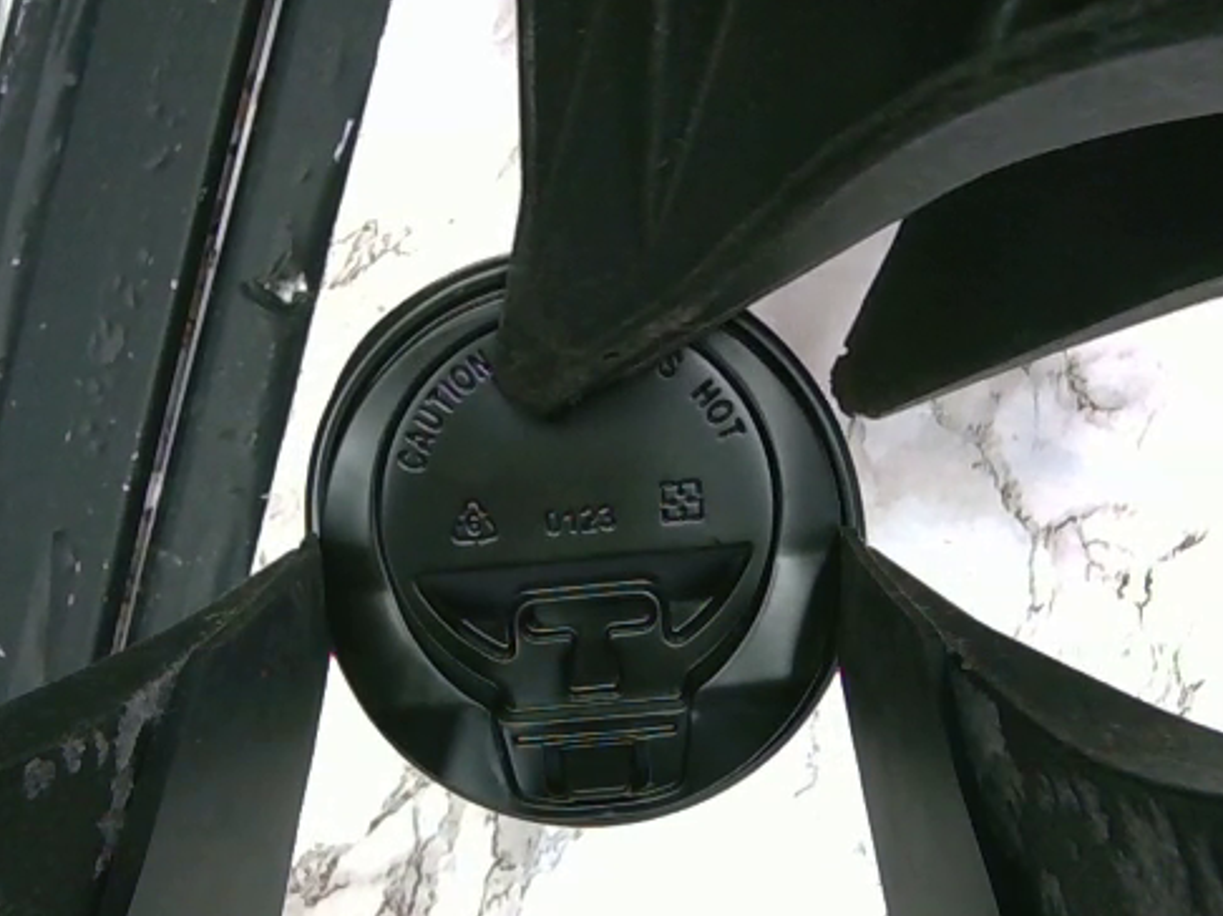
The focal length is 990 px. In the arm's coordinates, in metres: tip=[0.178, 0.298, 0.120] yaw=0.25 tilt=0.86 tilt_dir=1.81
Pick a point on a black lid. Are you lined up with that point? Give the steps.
Black lid: at (582, 597)
Going straight down, the gripper lands at: (585, 576)
Error right in the picture ≈ 0.000 m
Error up in the picture ≈ -0.002 m
Picture right, in the arm's axes = (cos(yaw), sin(yaw)) = (cos(0.25), sin(0.25)) = (0.969, 0.247)
Picture up, in the arm's axes = (-sin(yaw), cos(yaw)) = (-0.247, 0.969)
Move = error right × picture right + error up × picture up = 0.000 × (0.969, 0.247) + (-0.002) × (-0.247, 0.969) = (0.000, -0.002) m
Goal = tip + move = (0.178, 0.298) + (0.000, -0.002) = (0.178, 0.296) m
Distance to move = √(0.000² + (-0.002)²) = 0.002 m
Lined up (within 0.02 m)? 0.002 < 0.02, so yes
